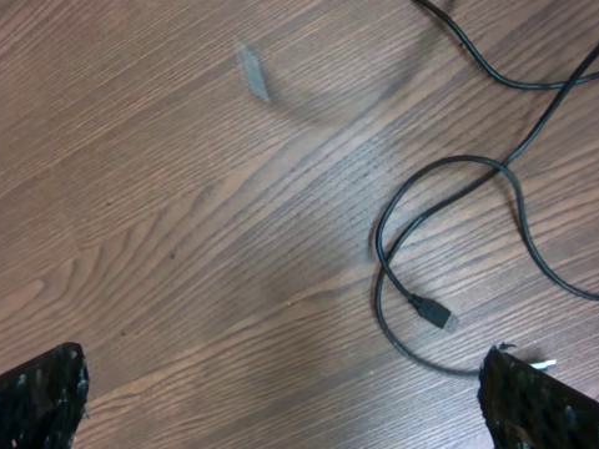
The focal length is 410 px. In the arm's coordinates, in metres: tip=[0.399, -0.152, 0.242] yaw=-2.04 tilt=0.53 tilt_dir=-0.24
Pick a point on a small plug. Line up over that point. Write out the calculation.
Small plug: at (431, 309)
Where the gripper would land: (327, 284)
Error right in the picture ≈ 0.083 m
Error up in the picture ≈ -0.017 m
Picture right, in the arm's axes = (cos(yaw), sin(yaw)) = (cos(-2.04), sin(-2.04)) = (-0.452, -0.892)
Picture up, in the arm's axes = (-sin(yaw), cos(yaw)) = (0.892, -0.452)
Move = error right · picture right + error up · picture up = 0.083 · (-0.452, -0.892) + (-0.017) · (0.892, -0.452) = (-0.053, -0.066) m
Target = tip + move = (0.399, -0.152) + (-0.053, -0.066) = (0.346, -0.218) m
Length of the move = √((-0.053)² + (-0.066)²) = 0.085 m
Lined up already (within 0.02 m)? 0.085 ≥ 0.02, so no
